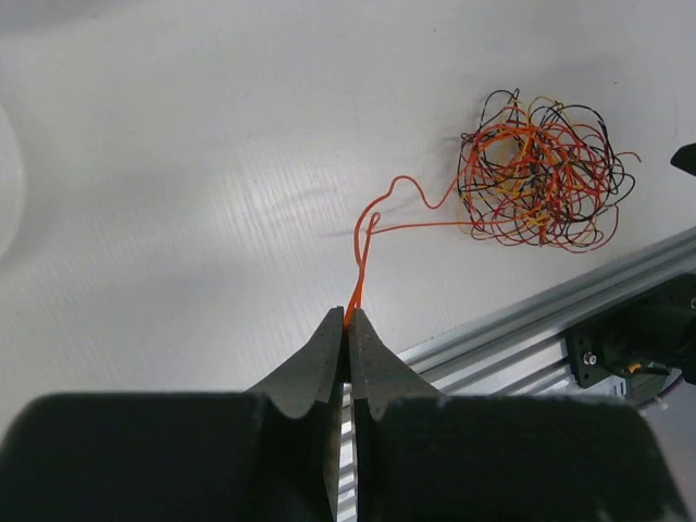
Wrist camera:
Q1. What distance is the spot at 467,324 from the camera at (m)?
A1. approximately 0.397 m

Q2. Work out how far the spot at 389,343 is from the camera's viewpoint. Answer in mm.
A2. approximately 374 mm

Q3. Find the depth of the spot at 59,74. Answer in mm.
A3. approximately 278 mm

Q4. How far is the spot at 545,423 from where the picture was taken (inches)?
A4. approximately 1.1 in

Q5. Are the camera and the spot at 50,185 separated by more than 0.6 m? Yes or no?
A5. no

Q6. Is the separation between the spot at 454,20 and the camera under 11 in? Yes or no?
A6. no

